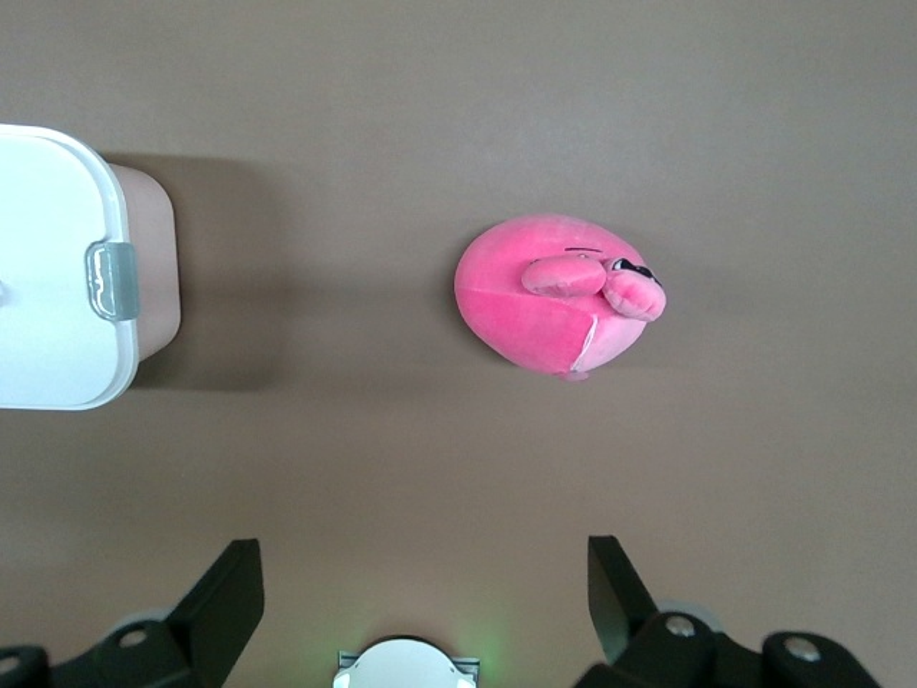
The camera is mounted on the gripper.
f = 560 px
Seen from the camera, in which direction would pushing the lid sideways first bring it nearer to the toy: right or left?
[A] left
[B] right
[B] right
From the camera's view, which of the two is not the leftmost: the lid or the toy?
[A] the toy
[B] the lid
[A] the toy
